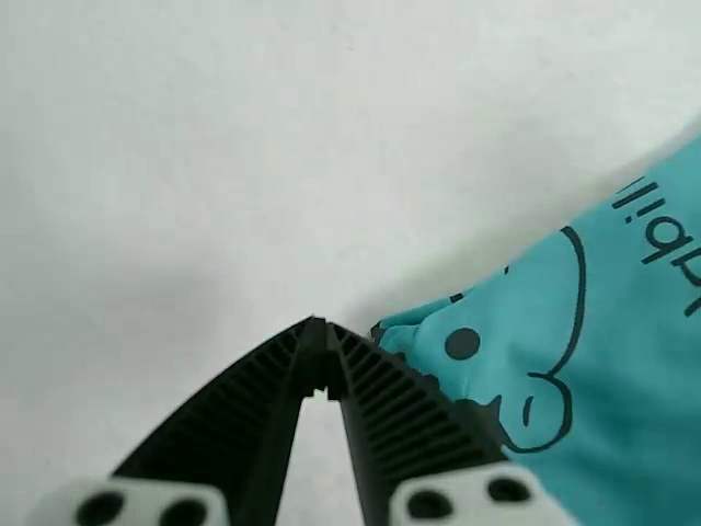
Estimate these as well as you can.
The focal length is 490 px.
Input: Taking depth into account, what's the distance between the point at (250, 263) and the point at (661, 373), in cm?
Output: Close to 14.8 cm.
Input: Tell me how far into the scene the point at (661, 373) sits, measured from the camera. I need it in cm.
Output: Estimated at 16.5 cm.
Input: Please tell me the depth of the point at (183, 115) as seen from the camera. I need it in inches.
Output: It's 7.4 in away.
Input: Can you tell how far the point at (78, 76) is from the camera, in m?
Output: Its depth is about 0.187 m.
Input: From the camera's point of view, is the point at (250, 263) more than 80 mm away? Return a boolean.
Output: true
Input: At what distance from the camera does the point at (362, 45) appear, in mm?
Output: Roughly 185 mm from the viewpoint.
